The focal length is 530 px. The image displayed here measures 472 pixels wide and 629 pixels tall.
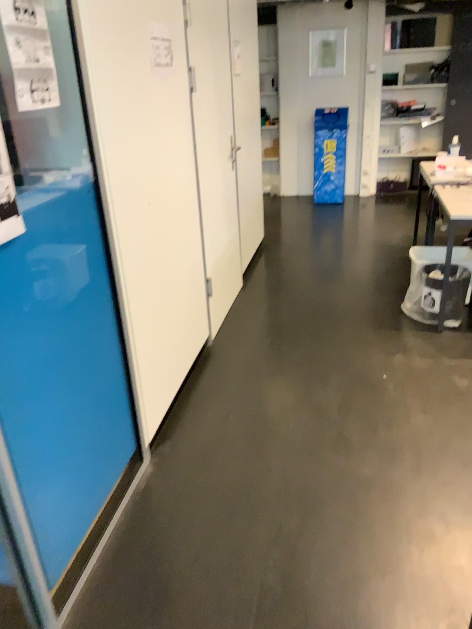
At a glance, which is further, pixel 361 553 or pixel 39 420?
pixel 361 553

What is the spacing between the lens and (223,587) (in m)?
1.69

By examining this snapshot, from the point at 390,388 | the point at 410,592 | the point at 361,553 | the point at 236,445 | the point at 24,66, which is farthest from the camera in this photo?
the point at 390,388

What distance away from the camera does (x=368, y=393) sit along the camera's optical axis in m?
2.65

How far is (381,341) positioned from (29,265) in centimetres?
225

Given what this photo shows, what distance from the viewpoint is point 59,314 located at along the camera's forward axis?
1598 millimetres

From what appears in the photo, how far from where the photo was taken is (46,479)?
1.56 metres

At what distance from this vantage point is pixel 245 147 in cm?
409

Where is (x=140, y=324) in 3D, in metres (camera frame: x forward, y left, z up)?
(2.12, 0.38, -0.07)

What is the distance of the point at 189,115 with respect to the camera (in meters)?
2.72

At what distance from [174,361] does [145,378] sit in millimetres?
465

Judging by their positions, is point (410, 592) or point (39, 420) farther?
point (410, 592)

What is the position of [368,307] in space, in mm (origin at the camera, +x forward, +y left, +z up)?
(3590, -912, 3)

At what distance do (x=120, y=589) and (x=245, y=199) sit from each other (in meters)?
3.07

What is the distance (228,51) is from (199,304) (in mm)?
1724

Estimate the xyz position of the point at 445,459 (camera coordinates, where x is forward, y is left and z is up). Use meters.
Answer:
(2.17, -0.86, -0.62)

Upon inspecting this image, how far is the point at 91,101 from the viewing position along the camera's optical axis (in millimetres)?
1749

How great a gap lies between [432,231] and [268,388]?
71.3 inches

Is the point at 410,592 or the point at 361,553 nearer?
the point at 410,592

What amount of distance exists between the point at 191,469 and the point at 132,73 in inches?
62.2

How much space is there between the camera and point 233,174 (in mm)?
3801

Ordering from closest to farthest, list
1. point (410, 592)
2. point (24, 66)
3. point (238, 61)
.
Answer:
point (24, 66) < point (410, 592) < point (238, 61)

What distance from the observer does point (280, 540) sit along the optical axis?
1842 mm
